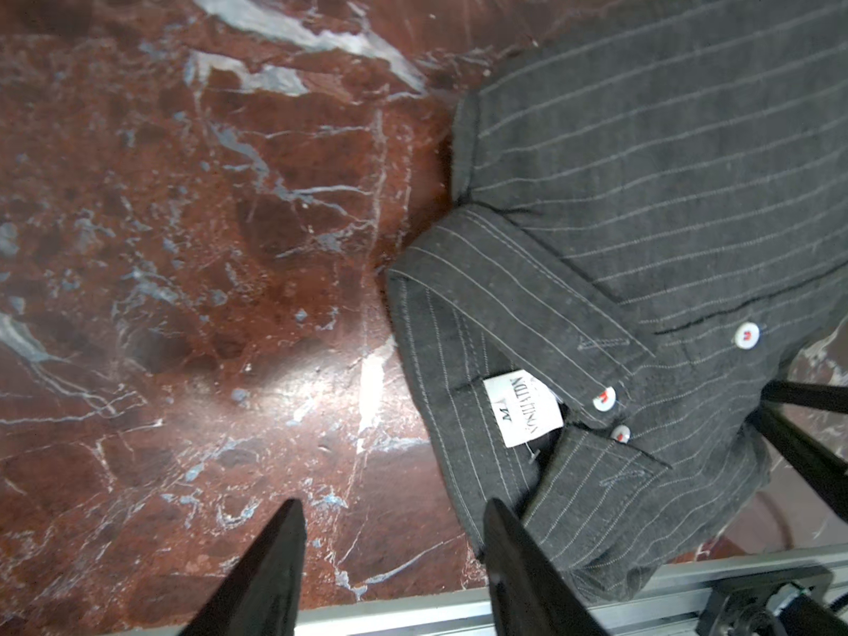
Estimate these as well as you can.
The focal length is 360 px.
How far should you strafe to line up with the white buttons in mm? right 162 millimetres
In gripper-forward terms, how far away is the white buttons from the tips in mm? 77 millimetres
Forward gap along the approach axis between gripper tips and the white neck tag in mm? 66 millimetres
In which direction and by how much should the end effector translate sideways to align with the white neck tag in mm? right 61 millimetres
